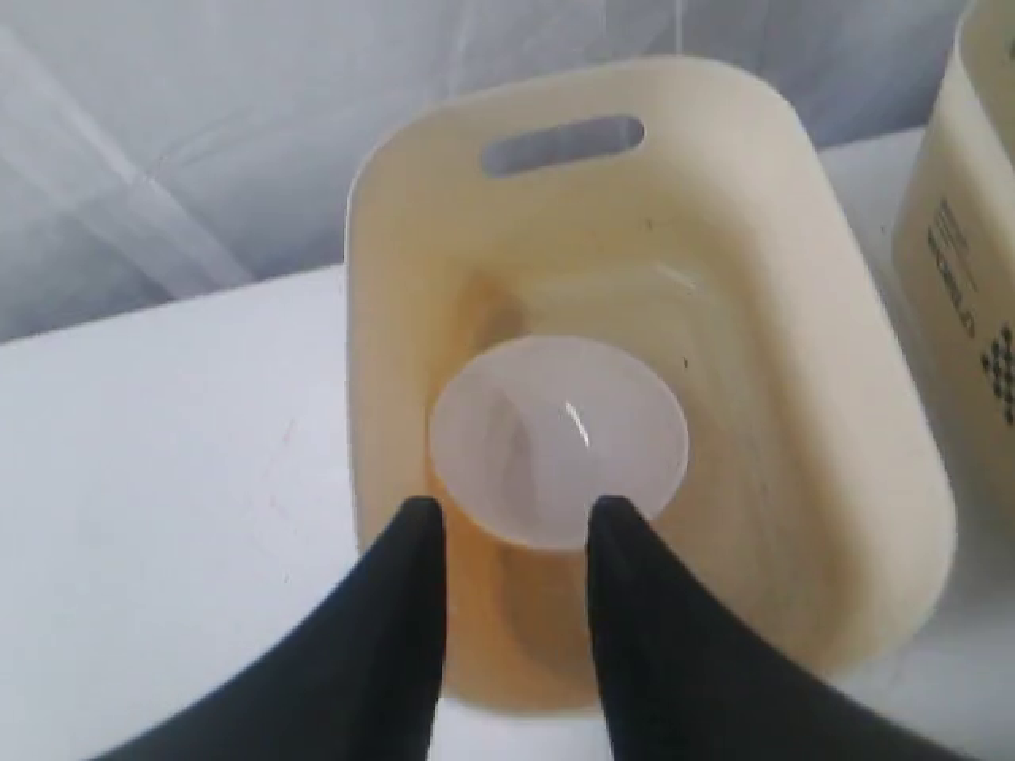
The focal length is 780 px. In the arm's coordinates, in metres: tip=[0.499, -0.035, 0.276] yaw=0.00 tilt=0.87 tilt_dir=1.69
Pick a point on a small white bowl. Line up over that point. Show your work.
Small white bowl: pixel (557, 436)
Going straight down, the gripper lands at: (592, 700)
Offset right in the image ≈ -0.011 m
Offset up in the image ≈ 0.121 m
Image right, in the arm's axes = (cos(yaw), sin(yaw)) = (cos(0.00), sin(0.00)) = (1.000, 0.000)
Image up, in the arm's axes = (-sin(yaw), cos(yaw)) = (0.000, 1.000)
Move = offset right · image right + offset up · image up = -0.011 · (1.000, 0.000) + 0.121 · (0.000, 1.000) = (-0.011, 0.121) m
Target = tip + move = (0.499, -0.035) + (-0.011, 0.121) = (0.488, 0.086) m
Length of the move = √((-0.011)² + 0.121²) = 0.121 m
Lined up already (within 0.02 m)? 0.121 ≥ 0.02, so no
